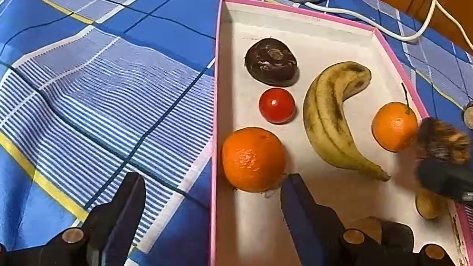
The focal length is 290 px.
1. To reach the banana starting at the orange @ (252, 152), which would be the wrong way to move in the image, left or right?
left
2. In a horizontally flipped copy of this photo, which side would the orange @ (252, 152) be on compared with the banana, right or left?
right
